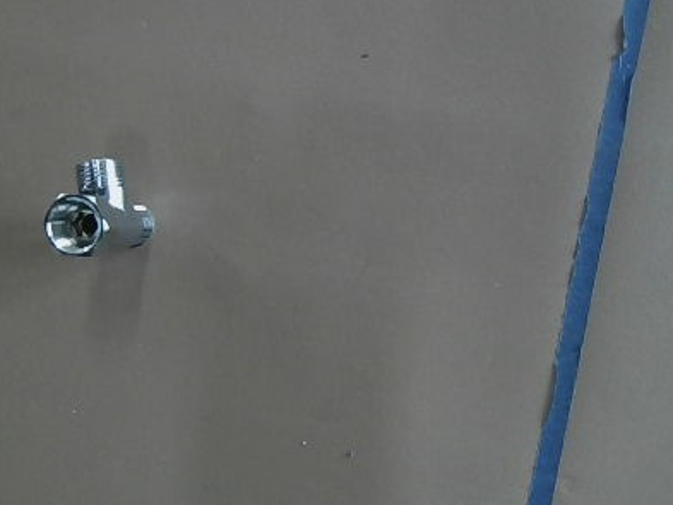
What is the distance between the camera and the valve located at (98, 216), in mm?
Answer:
310 mm
Depth reading at the surface at (439, 103), in mm?
Answer:
341 mm
Depth reading at the surface at (11, 118), in mm?
Answer:
370 mm
Give me the depth of the surface at (238, 314). Answer in mm.
Answer:
359 mm
Camera-to-surface at (317, 273) range, in mm?
Answer:
352 mm
Estimate the camera's range to the surface at (158, 398). Answer in mm.
Answer:
366 mm
How far from the camera would you say the surface at (619, 439) is, in mm?
Answer:
337 mm
